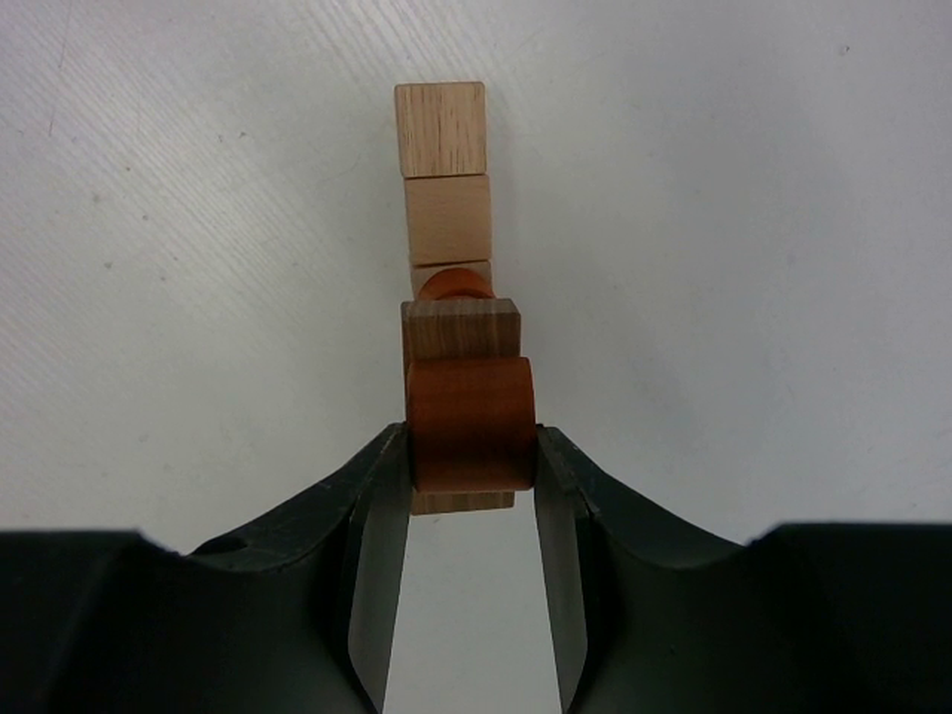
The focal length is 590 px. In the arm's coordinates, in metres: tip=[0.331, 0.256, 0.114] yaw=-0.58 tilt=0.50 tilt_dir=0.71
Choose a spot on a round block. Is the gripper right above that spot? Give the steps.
Round block: at (472, 423)
Where the gripper would land: (471, 436)
Error right in the image ≈ 0.000 m
Error up in the image ≈ 0.009 m
Image right, in the arm's axes = (cos(yaw), sin(yaw)) = (cos(-0.58), sin(-0.58)) = (0.836, -0.548)
Image up, in the arm's axes = (-sin(yaw), cos(yaw)) = (0.548, 0.836)
Move = error right × image right + error up × image up = 0.000 × (0.836, -0.548) + 0.009 × (0.548, 0.836) = (0.005, 0.008) m
Goal = tip + move = (0.331, 0.256) + (0.005, 0.008) = (0.336, 0.264) m
Distance to move = √(0.005² + 0.008²) = 0.009 m
Lined up (within 0.02 m)? 0.009 < 0.02, so yes
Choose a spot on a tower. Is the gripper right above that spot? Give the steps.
Tower: at (442, 179)
Where the gripper would land: (471, 436)
Error right in the image ≈ 0.002 m
Error up in the image ≈ 0.057 m
Image right, in the arm's axes = (cos(yaw), sin(yaw)) = (cos(-0.58), sin(-0.58)) = (0.836, -0.548)
Image up, in the arm's axes = (-sin(yaw), cos(yaw)) = (0.548, 0.836)
Move = error right × image right + error up × image up = 0.002 × (0.836, -0.548) + 0.057 × (0.548, 0.836) = (0.033, 0.047) m
Goal = tip + move = (0.331, 0.256) + (0.033, 0.047) = (0.364, 0.303) m
Distance to move = √(0.033² + 0.047²) = 0.057 m
Lined up (within 0.02 m)? 0.057 ≥ 0.02, so no
